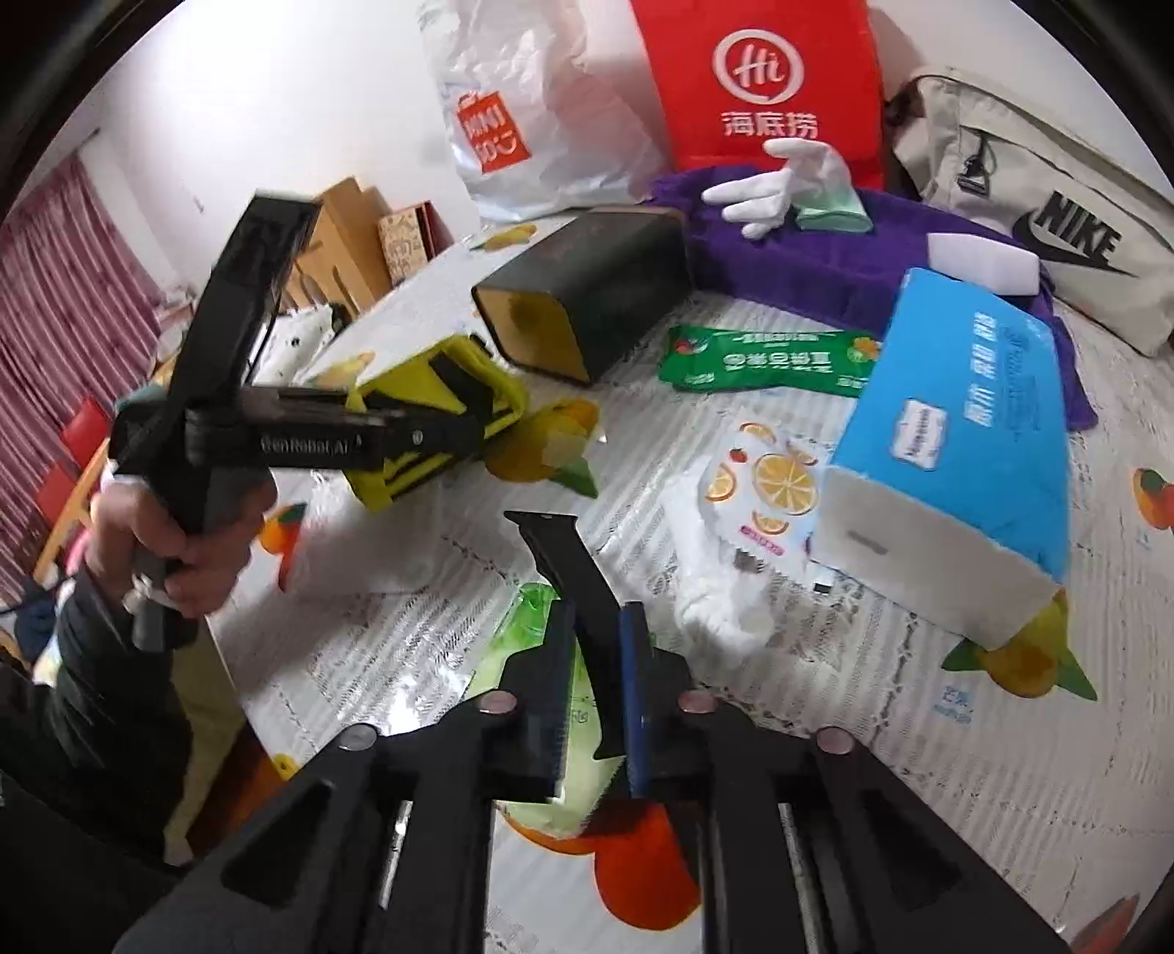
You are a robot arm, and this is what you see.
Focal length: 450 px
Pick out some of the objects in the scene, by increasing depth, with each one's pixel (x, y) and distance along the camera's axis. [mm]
- green plastic packet: [585, 779], 108 mm
- white cloth: [722, 607], 134 mm
- purple towel: [847, 281], 204 mm
- green snack packet: [841, 363], 206 mm
- white glove: [762, 202], 293 mm

